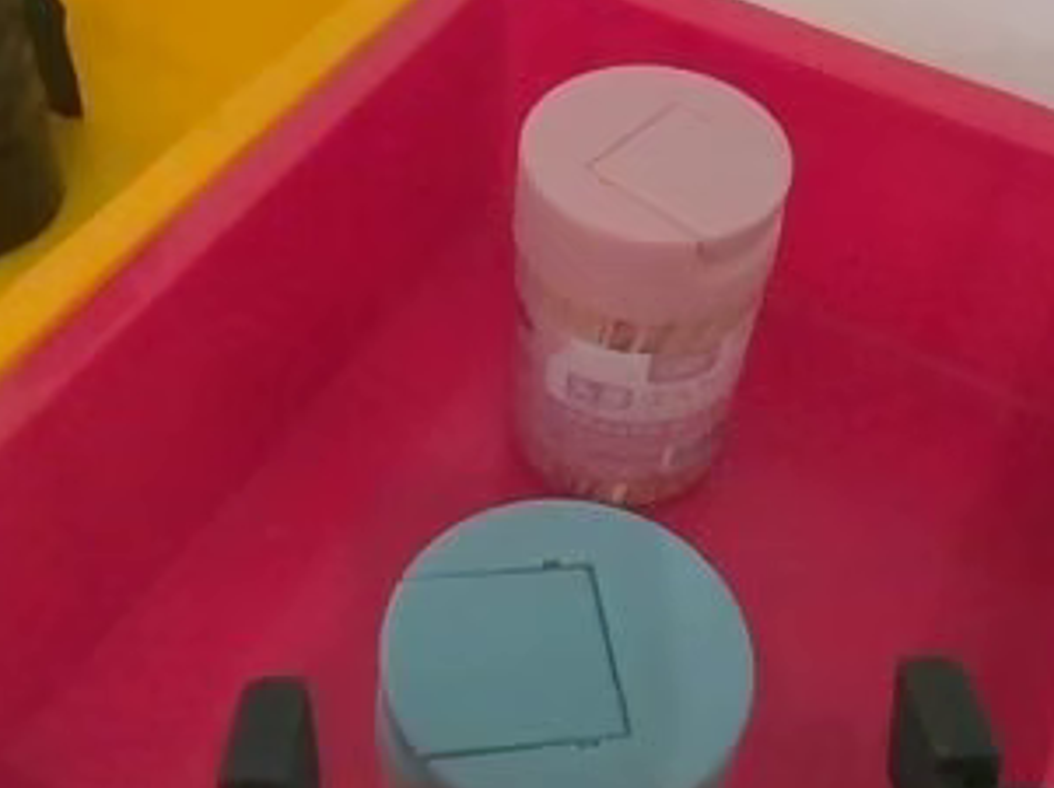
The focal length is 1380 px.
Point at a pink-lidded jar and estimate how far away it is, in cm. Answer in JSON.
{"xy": [642, 288], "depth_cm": 24.1}
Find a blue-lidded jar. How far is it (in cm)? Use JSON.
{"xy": [565, 691], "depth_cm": 17.5}
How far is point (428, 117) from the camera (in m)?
0.300
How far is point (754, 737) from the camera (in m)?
0.266
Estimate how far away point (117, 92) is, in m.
0.367
